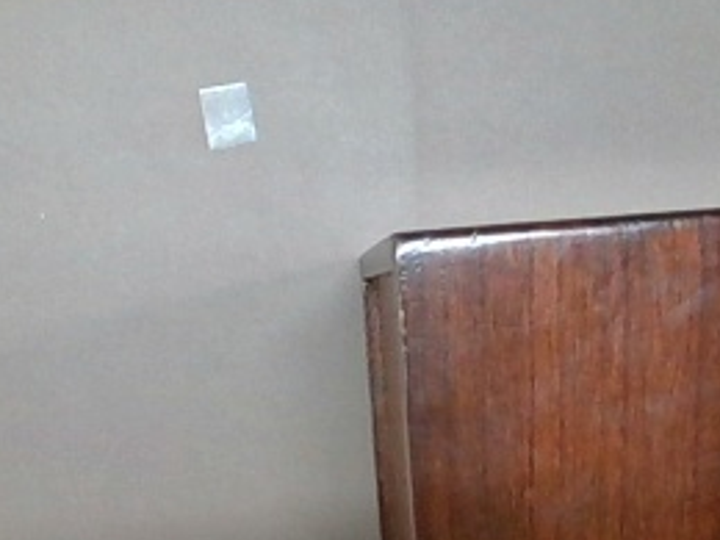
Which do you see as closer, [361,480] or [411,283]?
[411,283]

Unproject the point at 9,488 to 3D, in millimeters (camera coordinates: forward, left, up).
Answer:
(529, 179, -111)

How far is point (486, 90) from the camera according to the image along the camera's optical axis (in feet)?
1.804

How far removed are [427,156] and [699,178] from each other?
0.449 feet

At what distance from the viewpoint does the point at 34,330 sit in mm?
532

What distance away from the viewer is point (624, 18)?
555mm

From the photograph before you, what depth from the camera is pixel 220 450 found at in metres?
0.537

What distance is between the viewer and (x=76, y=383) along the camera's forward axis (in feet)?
1.747

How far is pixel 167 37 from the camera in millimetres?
540

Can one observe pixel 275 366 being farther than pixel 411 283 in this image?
Yes

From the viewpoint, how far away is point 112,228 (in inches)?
21.09

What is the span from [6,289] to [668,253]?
332 millimetres

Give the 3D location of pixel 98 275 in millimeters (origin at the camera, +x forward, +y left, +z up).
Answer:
(535, 131, -4)

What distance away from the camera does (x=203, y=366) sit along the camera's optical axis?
1.762 feet

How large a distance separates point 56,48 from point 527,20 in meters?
0.231

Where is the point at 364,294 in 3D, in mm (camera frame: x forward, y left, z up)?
(541, -1, -14)

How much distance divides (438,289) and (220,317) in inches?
8.79

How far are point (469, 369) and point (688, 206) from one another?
262mm

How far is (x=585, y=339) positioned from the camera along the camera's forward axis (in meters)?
0.339

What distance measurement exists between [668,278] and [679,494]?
0.225 ft

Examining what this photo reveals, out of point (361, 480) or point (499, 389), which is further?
point (361, 480)
